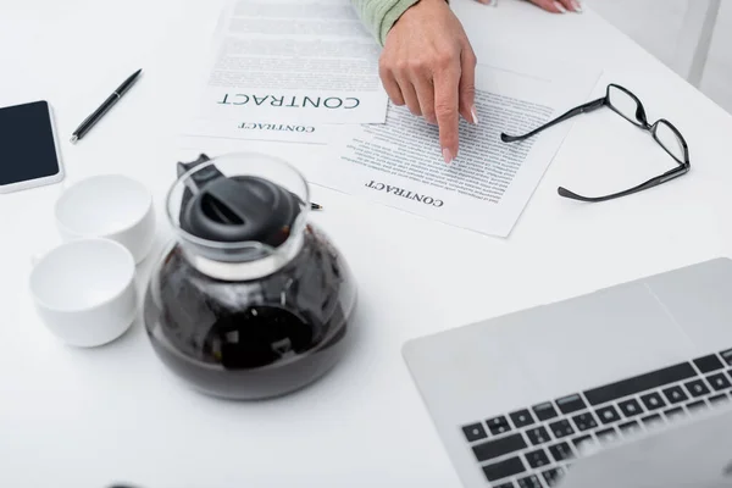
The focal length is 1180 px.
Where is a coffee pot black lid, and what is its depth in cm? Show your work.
Location: (236, 206)
Endpoints: (184, 194), (294, 222)
Apparent size = √((294 - 184)² + (222 - 194)²) = 114 px
True size ≈ 7.5 cm
Distance = focal length × true size / apparent size = 1180 × 7.5 / 114 = 77.6 cm
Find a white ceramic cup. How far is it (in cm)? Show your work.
Location: (86, 290)
Endpoints: (72, 240), (101, 344)
Apparent size = √((101 - 72)² + (344 - 240)²) = 108 px
True size ≈ 7.9 cm
Distance = focal length × true size / apparent size = 1180 × 7.9 / 108 = 86.3 cm
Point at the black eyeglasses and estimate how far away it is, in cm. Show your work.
Location: (637, 118)
Endpoints: (500, 136), (688, 148)
Apparent size = √((688 - 500)² + (148 - 136)²) = 188 px
True size ≈ 17.2 cm
Distance = focal length × true size / apparent size = 1180 × 17.2 / 188 = 108.0 cm
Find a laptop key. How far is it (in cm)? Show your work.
Location: (641, 383)
Endpoints: (587, 399), (693, 369)
Apparent size = √((693 - 587)² + (399 - 369)²) = 110 px
True size ≈ 7.9 cm
Distance = focal length × true size / apparent size = 1180 × 7.9 / 110 = 84.7 cm
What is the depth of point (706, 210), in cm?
98.3
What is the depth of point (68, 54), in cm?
116.8
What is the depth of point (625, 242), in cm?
95.4
